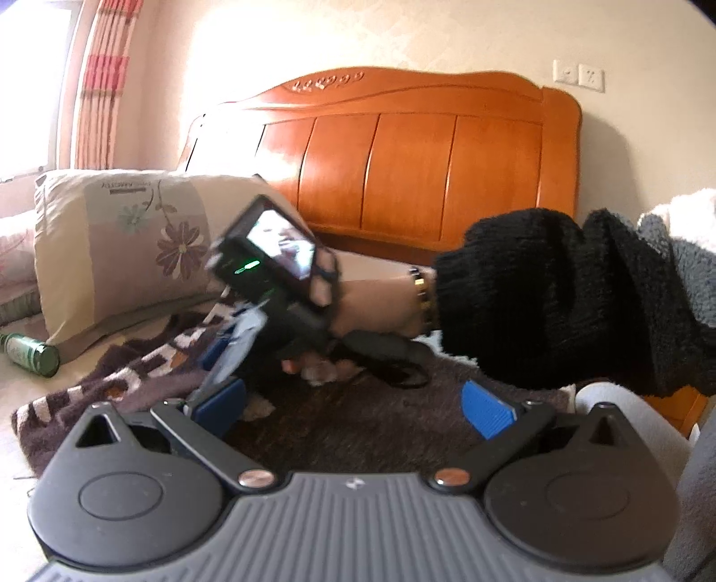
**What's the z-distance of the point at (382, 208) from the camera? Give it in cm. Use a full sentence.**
Looking through the camera, the point at (382, 208) is about 97.2 centimeters away.

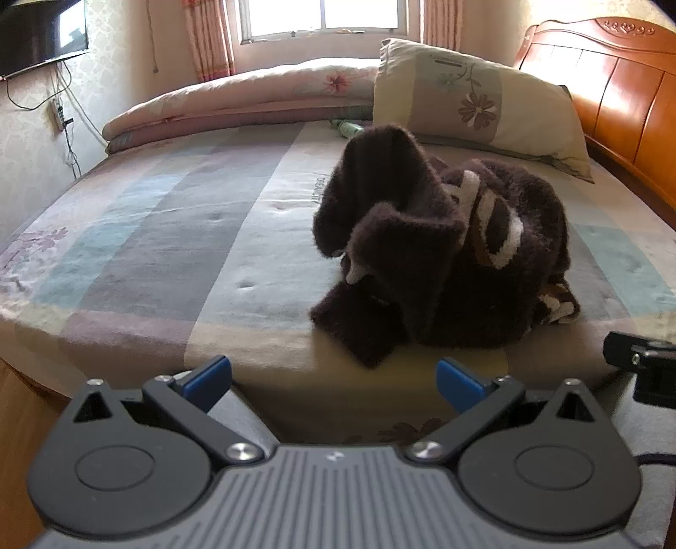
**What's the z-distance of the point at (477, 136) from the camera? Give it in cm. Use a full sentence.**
Looking through the camera, the point at (477, 136) is about 69.4 centimeters away.

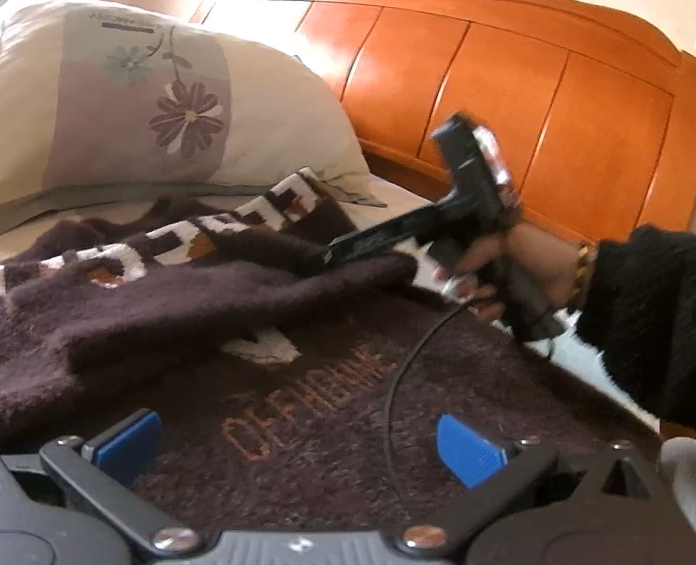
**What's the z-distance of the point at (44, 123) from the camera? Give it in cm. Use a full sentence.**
Looking through the camera, the point at (44, 123) is about 35.4 centimeters away.

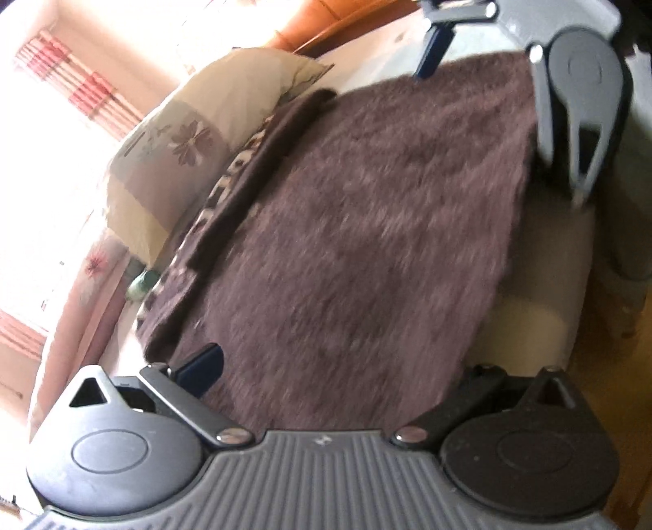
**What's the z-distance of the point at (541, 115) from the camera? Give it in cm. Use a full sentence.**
Looking through the camera, the point at (541, 115) is about 10.6 centimeters away.

